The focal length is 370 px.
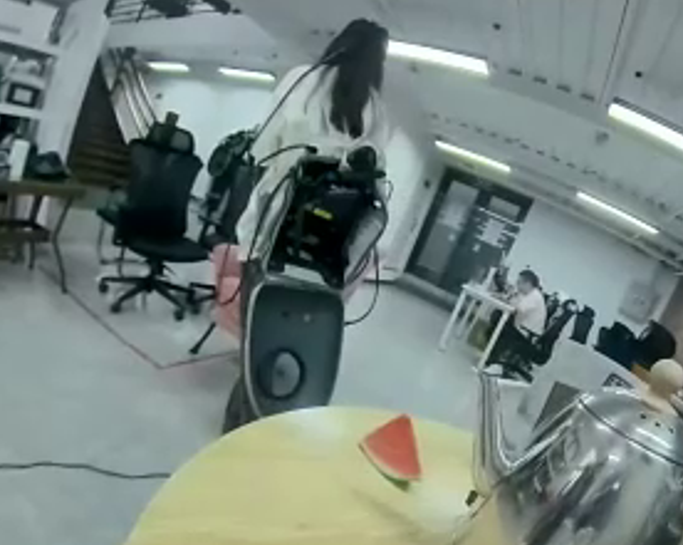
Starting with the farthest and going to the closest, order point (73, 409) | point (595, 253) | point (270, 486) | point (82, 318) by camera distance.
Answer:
point (595, 253)
point (82, 318)
point (73, 409)
point (270, 486)

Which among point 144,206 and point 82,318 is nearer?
point 82,318

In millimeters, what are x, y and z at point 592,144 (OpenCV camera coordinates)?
(2795, -1647, 3845)

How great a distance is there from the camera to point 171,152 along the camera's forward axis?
2.51 meters

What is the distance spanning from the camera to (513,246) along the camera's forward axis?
16.372 ft

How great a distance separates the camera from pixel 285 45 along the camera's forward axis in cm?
483.2

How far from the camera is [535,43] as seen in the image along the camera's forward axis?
279.8cm

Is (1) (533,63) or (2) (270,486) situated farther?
(1) (533,63)

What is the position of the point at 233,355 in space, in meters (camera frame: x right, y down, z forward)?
(-0.631, 0.457, 2.135)

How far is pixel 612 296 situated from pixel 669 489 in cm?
560.1

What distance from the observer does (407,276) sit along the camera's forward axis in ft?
18.25

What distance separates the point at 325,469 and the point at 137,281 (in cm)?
244.7

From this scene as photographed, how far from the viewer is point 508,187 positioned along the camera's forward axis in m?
5.08

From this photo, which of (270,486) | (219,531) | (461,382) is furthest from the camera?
(461,382)

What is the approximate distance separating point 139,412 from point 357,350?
1.81m

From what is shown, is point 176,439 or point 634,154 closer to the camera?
point 176,439

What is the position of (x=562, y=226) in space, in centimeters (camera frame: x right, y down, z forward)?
(302.9, -78.0, 479.1)

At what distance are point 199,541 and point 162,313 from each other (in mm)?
2391

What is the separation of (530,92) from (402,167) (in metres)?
2.13

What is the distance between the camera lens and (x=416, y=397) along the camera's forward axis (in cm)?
243.5

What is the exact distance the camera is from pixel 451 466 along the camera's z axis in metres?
0.41

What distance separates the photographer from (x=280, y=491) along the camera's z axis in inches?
11.61

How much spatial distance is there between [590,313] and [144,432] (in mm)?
5341
